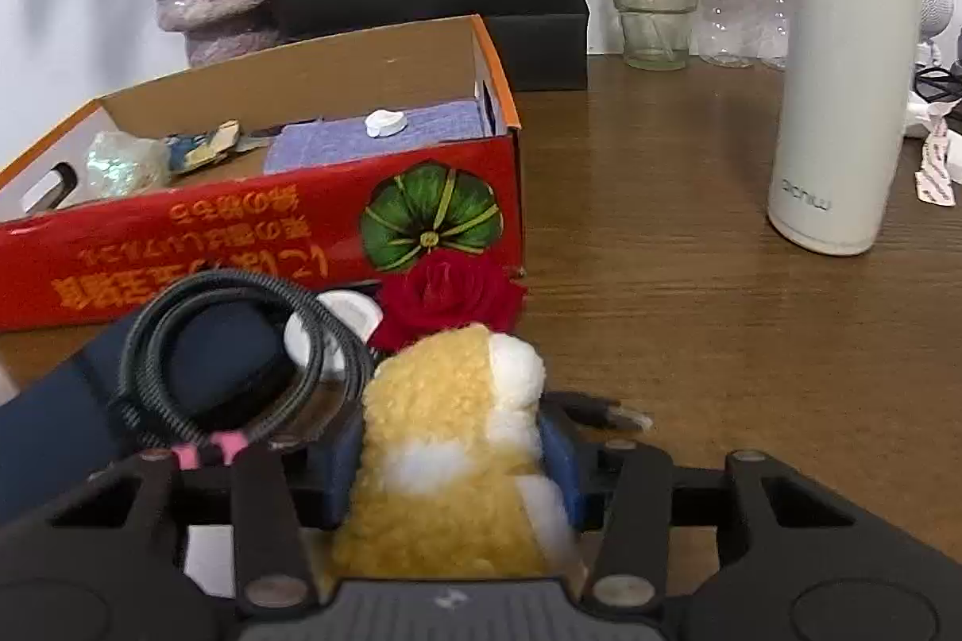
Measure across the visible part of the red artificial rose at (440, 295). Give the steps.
Real span ≈ 5.0 cm
Endpoints: (381, 306), (514, 283)
Span in pixels = √((514 - 381)² + (306 - 283)²) = 135 px
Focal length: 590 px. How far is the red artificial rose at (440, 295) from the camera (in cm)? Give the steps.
Distance = focal length × real span / span in pixels = 590 × 5.0 / 135 = 21.9 cm
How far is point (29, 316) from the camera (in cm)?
26.8
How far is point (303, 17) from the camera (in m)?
0.457
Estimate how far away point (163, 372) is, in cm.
18.8
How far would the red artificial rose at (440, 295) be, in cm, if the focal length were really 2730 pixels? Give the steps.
Distance = focal length × real span / span in pixels = 2730 × 5.0 / 135 = 101.1 cm
